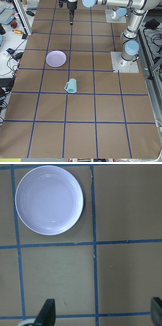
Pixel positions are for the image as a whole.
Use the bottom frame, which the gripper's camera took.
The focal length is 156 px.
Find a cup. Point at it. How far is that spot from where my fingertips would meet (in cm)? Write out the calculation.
Where the fingertips would meet: pixel (101, 301), depth ≈ 16.0 cm
Cup: pixel (49, 200), depth ≈ 48.1 cm
Ahead = object depth - fingertip depth = 48.1 - 16.0 = 32.1 cm
Right of the fingertips ≈ -13.6 cm
Down from the fingertips ≈ -19.8 cm
Straight-line distance = sqrt(ahead^2 + right^2 + down^2) = sqrt(32.1^2 + (-13.6)^2 + (-19.8)^2) = 40.1 cm
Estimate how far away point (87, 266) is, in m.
0.504
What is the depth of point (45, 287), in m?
0.512
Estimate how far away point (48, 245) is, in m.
0.498
